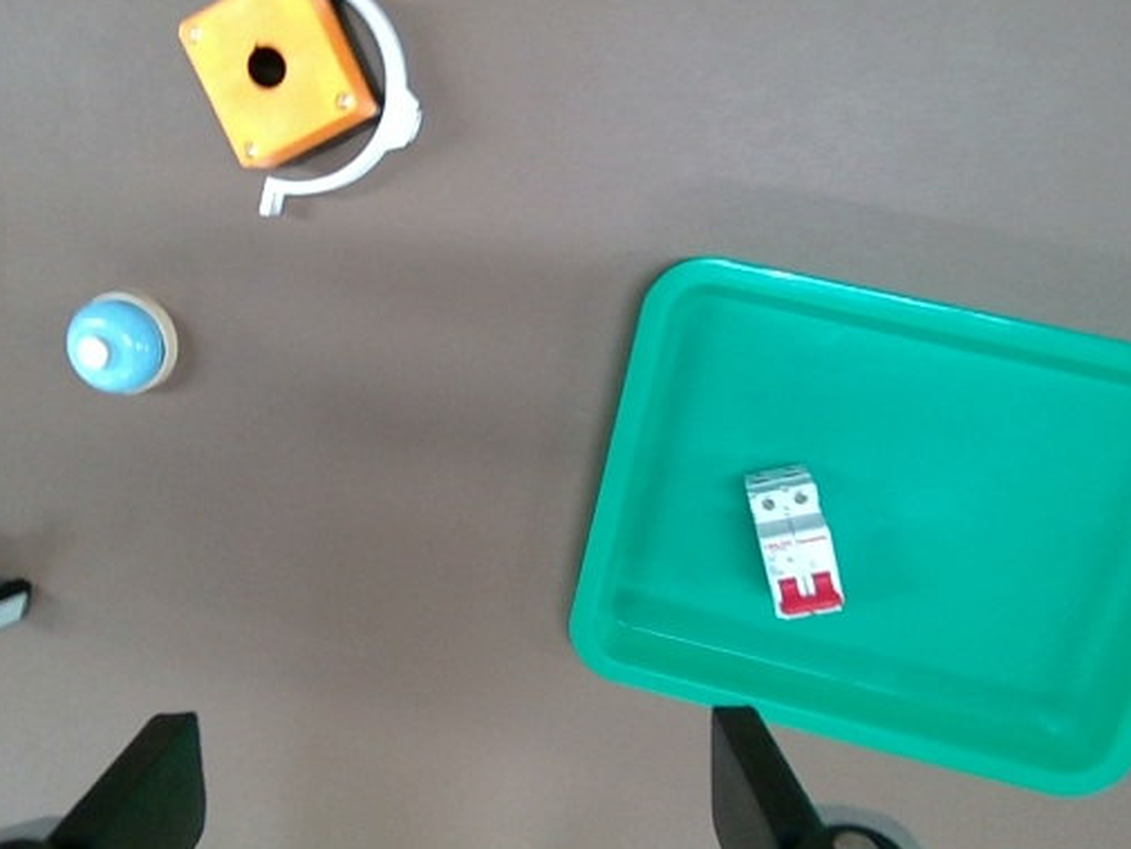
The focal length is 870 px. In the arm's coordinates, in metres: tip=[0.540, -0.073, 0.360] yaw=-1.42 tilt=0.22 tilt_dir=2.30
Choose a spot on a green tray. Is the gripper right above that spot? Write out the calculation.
Green tray: pixel (1017, 473)
Spot straight below the gripper: (601, 367)
Gap right in the picture ~ 0.234 m
Gap up in the picture ~ -0.057 m
Picture right, in the arm's axes = (cos(yaw), sin(yaw)) = (cos(-1.42), sin(-1.42)) = (0.150, -0.989)
Picture up, in the arm's axes = (-sin(yaw), cos(yaw)) = (0.989, 0.150)
Move = gap right * picture right + gap up * picture up = 0.234 * (0.150, -0.989) + (-0.057) * (0.989, 0.150) = (-0.021, -0.240) m
New position = tip + move = (0.540, -0.073) + (-0.021, -0.240) = (0.519, -0.313) m
Distance to move = sqrt((-0.021)**2 + (-0.240)**2) = 0.241 m
Lined up (within 0.02 m)? 0.241 >= 0.02, so no
